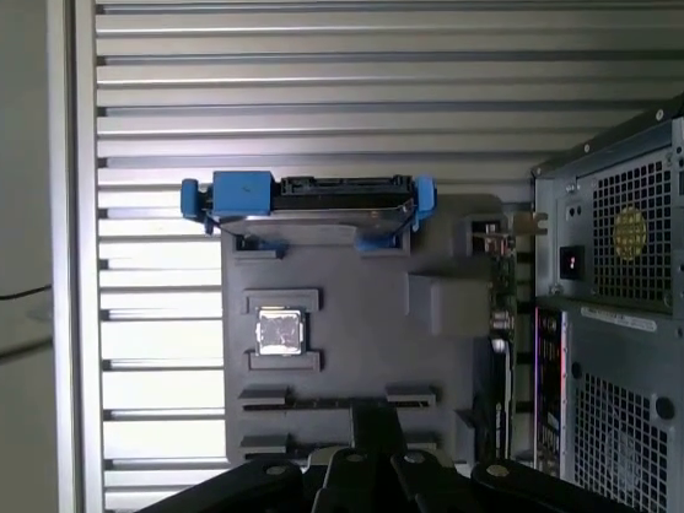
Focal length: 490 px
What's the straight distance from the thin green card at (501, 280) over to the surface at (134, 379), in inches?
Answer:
I get 11.2in.
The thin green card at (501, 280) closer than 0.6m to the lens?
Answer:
Yes.
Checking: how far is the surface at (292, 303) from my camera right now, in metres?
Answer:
0.361m.
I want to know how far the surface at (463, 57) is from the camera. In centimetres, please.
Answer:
38.4cm.
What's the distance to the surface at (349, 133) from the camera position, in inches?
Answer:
It's about 15.0in away.
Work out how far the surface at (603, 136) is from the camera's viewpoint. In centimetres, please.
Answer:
Looks like 27.9cm.
